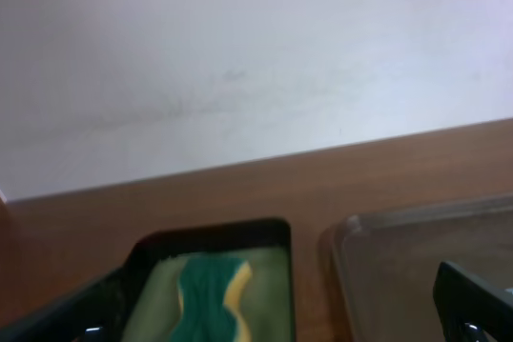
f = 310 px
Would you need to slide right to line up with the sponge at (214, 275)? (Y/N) N
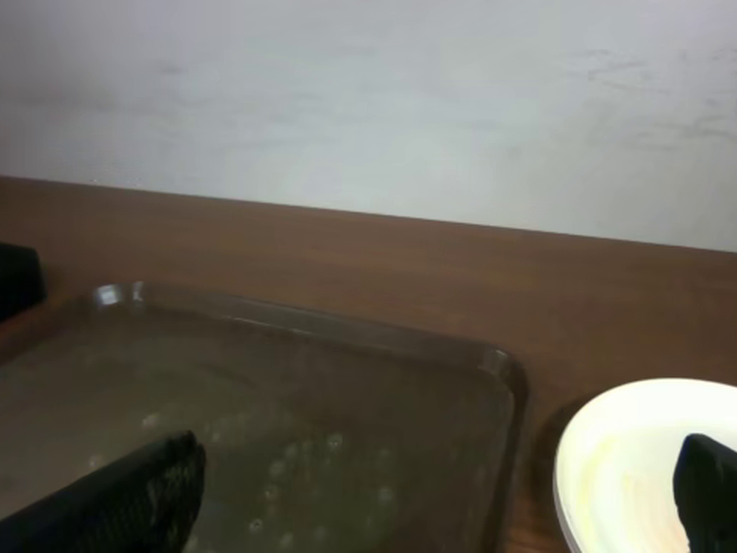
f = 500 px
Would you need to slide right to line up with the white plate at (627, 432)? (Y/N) Y
